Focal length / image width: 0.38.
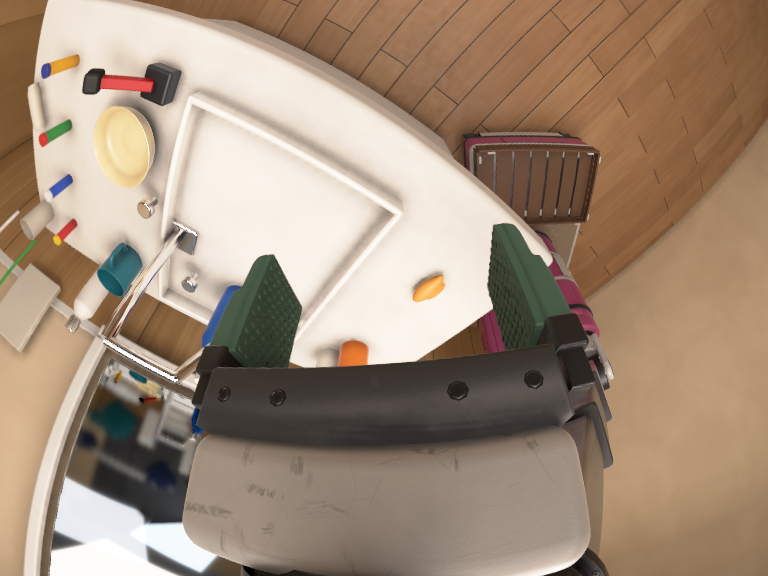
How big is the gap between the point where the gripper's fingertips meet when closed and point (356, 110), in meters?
0.303

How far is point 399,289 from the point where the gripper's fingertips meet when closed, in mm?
430

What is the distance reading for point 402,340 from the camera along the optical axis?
2.229ft

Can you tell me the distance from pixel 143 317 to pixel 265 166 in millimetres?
799

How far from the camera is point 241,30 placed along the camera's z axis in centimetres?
63.1

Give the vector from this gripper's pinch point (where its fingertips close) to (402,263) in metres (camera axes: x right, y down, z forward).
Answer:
(0.032, -0.035, 0.383)

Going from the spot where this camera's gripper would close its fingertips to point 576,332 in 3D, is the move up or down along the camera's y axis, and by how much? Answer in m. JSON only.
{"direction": "down", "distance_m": 0.020}

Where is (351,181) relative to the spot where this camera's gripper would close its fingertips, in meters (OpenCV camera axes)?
(-0.044, -0.135, 0.241)

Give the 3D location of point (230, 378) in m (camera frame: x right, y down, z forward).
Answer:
(-0.043, 0.025, 0.072)

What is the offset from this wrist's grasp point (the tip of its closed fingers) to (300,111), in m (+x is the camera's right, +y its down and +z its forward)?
(-0.113, -0.229, 0.199)

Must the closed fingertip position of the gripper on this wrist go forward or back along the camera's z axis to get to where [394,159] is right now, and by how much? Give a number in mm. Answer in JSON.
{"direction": "forward", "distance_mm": 250}

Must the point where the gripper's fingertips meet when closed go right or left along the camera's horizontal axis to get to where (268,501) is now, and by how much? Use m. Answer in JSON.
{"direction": "left", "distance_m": 0.025}

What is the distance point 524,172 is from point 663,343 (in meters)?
1.370

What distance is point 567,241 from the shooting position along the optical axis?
1.164 metres

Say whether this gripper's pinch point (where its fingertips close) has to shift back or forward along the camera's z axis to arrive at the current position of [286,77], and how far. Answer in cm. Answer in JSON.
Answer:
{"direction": "forward", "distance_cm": 16.4}

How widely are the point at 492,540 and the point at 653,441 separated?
1.888m

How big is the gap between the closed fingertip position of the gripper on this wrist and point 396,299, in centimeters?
45.1

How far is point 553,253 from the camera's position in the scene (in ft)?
3.285

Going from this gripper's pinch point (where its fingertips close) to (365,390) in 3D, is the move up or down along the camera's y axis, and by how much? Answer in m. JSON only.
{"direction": "down", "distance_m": 0.032}

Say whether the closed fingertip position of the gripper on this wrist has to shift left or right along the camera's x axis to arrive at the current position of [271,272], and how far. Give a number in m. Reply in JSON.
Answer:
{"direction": "left", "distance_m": 0.050}
